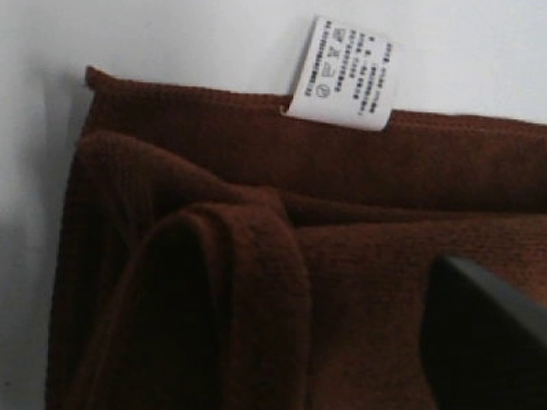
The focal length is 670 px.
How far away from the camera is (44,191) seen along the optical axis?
0.164 metres

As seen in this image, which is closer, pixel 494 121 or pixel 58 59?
pixel 58 59

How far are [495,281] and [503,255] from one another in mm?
43

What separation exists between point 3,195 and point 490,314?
0.113 metres

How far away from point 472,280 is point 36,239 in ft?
0.336

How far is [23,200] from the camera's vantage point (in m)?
0.162

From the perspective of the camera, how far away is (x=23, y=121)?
0.162m

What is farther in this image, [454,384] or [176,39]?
[176,39]

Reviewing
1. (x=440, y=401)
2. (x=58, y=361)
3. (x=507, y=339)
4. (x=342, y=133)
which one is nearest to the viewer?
(x=507, y=339)

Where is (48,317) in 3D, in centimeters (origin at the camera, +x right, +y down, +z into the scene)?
(-5.5, 2.7, 16.4)

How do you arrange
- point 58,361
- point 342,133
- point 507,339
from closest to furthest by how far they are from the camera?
point 507,339 < point 58,361 < point 342,133

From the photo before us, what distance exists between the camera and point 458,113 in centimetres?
20.3

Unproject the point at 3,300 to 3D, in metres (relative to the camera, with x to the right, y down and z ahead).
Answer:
(-0.065, 0.023, 0.161)

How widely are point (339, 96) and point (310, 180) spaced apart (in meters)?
0.024

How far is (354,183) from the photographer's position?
0.618 feet

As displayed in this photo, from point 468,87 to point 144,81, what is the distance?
96mm

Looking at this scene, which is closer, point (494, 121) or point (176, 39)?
point (176, 39)

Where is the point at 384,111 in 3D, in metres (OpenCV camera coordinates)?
(0.031, -0.026, 0.190)

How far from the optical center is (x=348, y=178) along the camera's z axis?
188 millimetres

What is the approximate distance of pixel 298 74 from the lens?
0.612ft

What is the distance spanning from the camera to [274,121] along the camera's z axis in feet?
0.595

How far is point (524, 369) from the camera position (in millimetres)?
96

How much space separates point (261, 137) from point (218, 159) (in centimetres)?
1.3
